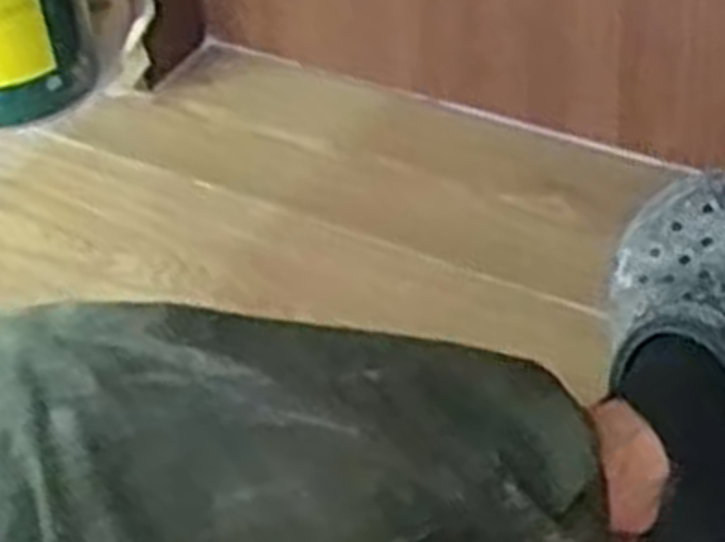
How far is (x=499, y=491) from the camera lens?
700 millimetres

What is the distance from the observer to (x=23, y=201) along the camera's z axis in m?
1.185

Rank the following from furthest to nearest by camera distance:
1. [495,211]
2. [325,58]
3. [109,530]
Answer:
[325,58] → [495,211] → [109,530]

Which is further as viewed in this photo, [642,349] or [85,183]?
[85,183]

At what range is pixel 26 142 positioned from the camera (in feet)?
4.031

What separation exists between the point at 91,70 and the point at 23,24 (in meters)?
0.079

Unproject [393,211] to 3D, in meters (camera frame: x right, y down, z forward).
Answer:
(0.025, -0.048, 1.113)

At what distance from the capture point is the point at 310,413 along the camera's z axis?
64.0 cm

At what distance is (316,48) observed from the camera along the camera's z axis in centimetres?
123.0

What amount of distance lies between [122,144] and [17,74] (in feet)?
0.352

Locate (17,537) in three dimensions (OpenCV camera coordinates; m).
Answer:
(-0.128, 0.099, 0.526)

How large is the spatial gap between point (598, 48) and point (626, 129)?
0.262 ft

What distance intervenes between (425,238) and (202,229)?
181mm

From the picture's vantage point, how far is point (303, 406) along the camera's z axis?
0.636 meters

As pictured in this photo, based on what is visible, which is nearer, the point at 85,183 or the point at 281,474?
the point at 281,474

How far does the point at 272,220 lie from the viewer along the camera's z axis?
1.125 meters

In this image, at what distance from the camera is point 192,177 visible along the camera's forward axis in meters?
1.162

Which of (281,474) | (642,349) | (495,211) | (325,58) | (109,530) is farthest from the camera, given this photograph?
(325,58)

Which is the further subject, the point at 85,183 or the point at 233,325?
the point at 85,183

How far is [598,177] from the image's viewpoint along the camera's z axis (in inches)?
44.03

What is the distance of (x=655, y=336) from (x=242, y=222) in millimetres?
407

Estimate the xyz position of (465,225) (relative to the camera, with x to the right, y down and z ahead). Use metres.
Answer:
(0.081, -0.036, 1.100)

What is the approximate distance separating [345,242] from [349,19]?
20.9cm
